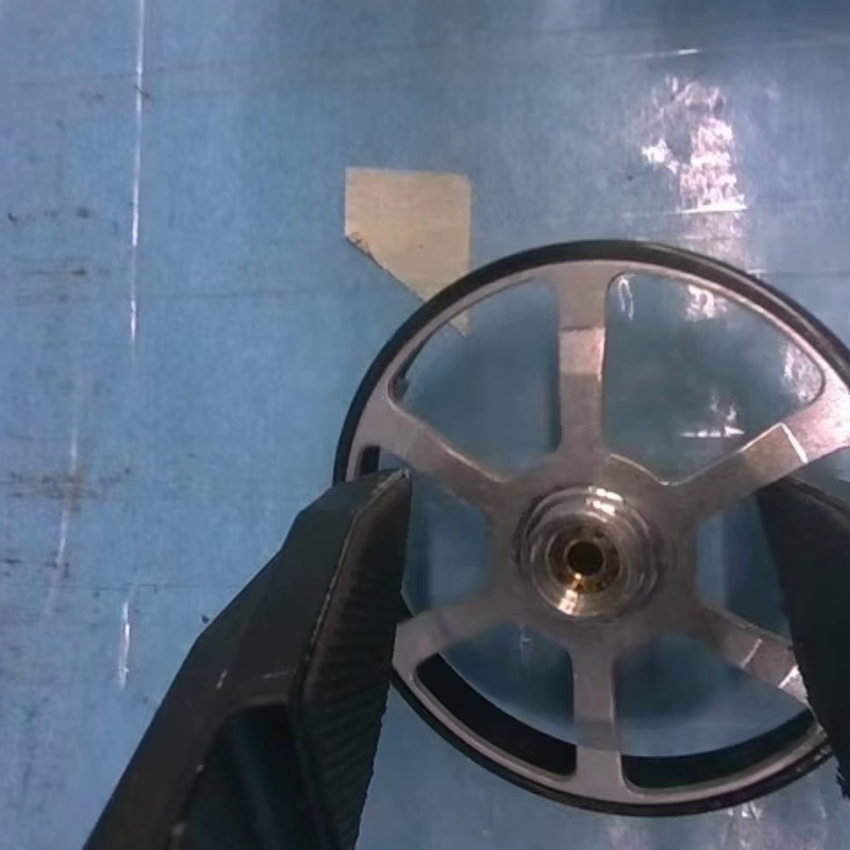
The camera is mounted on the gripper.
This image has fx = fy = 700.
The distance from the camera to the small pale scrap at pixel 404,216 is 12.8 cm.
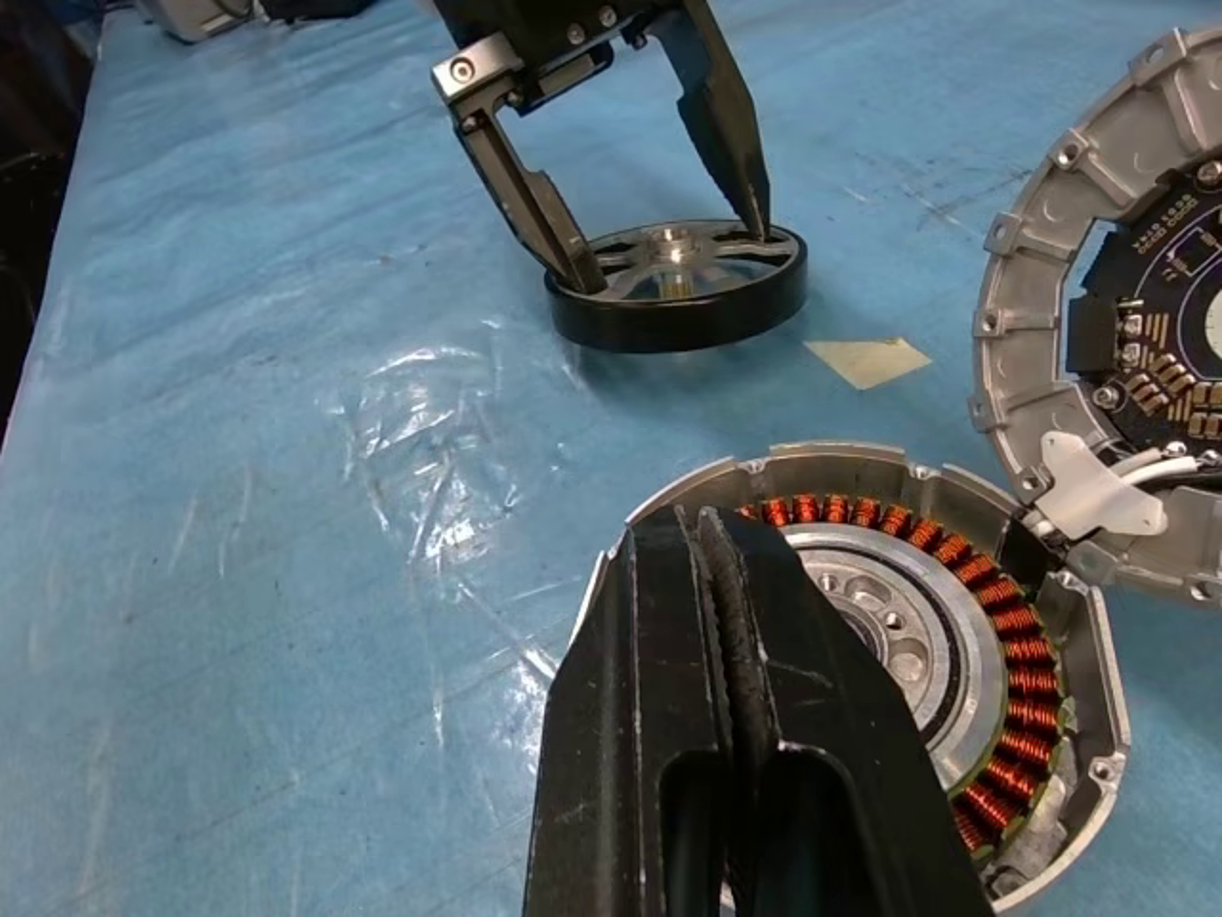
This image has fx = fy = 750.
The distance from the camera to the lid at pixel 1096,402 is 13.1 cm.
